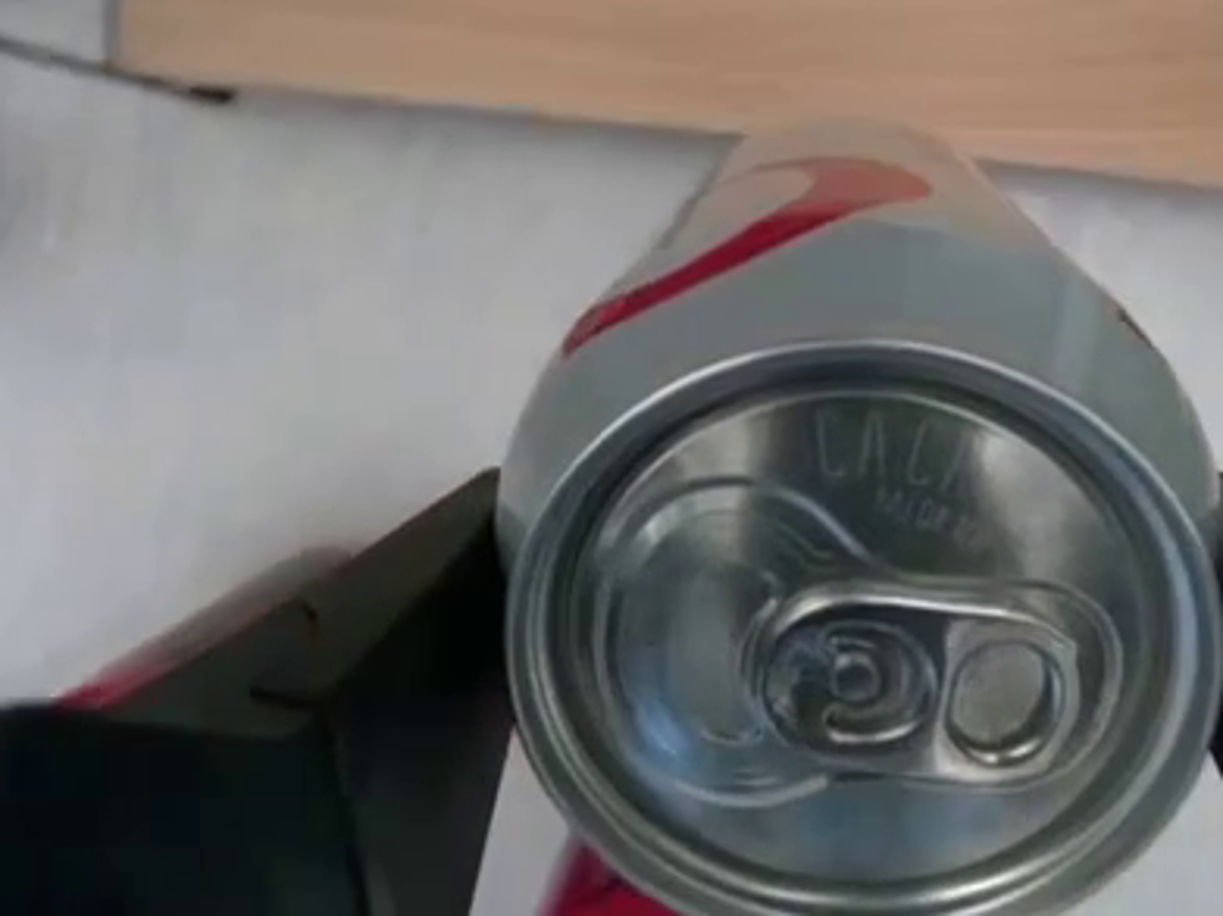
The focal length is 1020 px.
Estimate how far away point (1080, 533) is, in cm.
7.9
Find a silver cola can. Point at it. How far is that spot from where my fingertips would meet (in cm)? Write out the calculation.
Where the fingertips would meet: at (837, 528), depth ~ 10.9 cm
Silver cola can: at (864, 498), depth ~ 7.9 cm
Forward = object depth - fingertip depth = 7.9 - 10.9 = -3.0 cm
Right of the fingertips ~ -0.1 cm
Down from the fingertips ~ -0.7 cm
Straight-line distance = sqrt(forward**2 + right**2 + down**2) = sqrt((-3.0)**2 + (-0.1)**2 + (-0.7)**2) = 3.1 cm
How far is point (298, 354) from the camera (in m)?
0.294
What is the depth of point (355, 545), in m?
0.298
